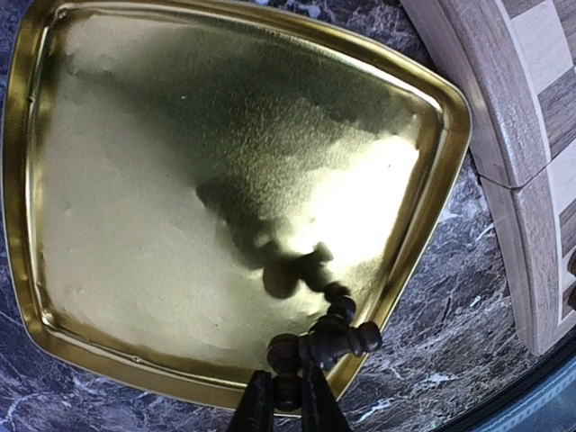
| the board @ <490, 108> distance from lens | 8 cm. |
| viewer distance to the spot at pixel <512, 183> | 9 cm. |
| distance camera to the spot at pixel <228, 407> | 14 cm. |
